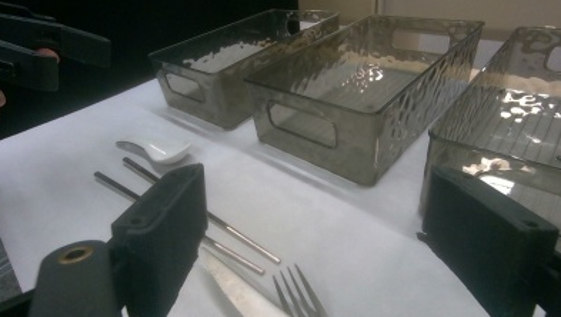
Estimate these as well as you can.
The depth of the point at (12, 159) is 40 cm.
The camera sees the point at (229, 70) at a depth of 35 cm.
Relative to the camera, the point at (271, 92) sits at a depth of 29 cm.
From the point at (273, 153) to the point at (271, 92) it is 7 cm.
